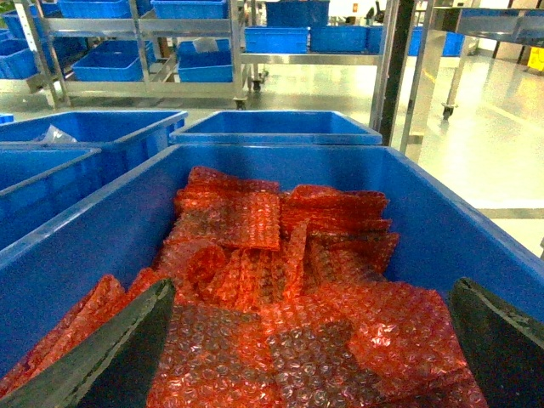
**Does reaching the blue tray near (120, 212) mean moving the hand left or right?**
left

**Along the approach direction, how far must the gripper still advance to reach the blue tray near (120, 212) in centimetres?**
22.5 centimetres

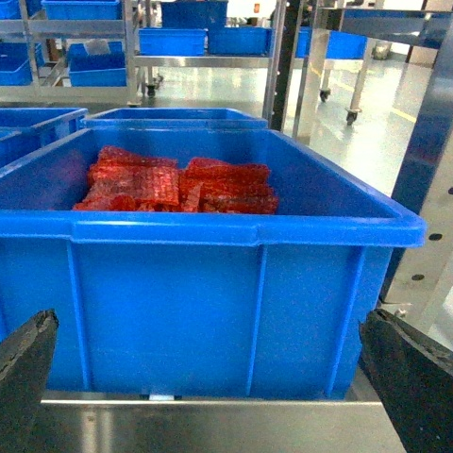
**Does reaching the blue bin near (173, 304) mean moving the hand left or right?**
left

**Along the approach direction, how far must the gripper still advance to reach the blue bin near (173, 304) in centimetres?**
13.9 centimetres

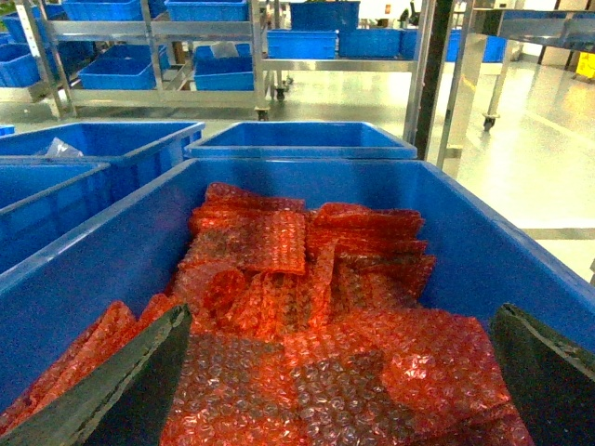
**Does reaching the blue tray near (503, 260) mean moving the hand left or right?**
right

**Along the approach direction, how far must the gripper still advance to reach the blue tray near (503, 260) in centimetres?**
17.2 centimetres

